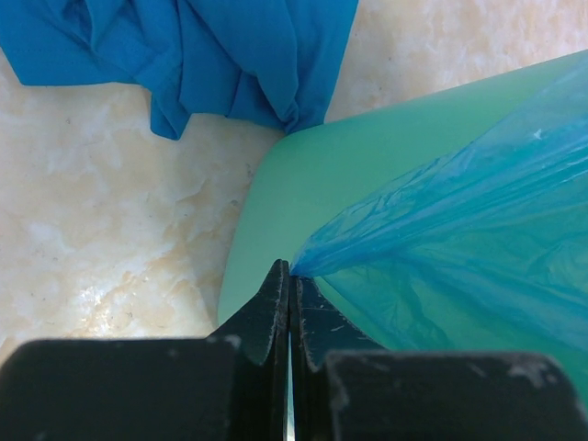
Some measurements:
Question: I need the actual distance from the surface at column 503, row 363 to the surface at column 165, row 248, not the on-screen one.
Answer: 9.9 inches

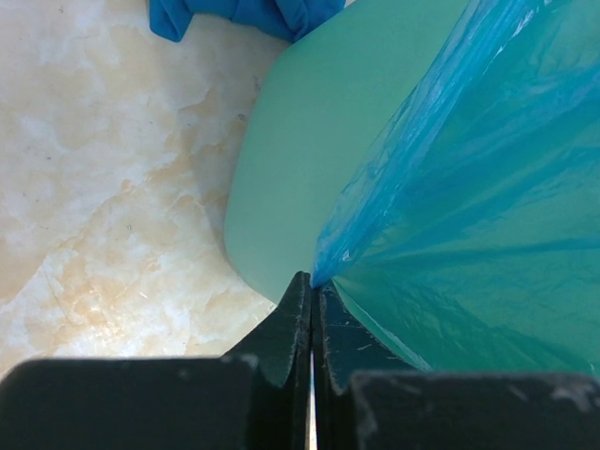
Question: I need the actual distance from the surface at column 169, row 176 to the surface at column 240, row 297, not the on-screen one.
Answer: 3.8 inches

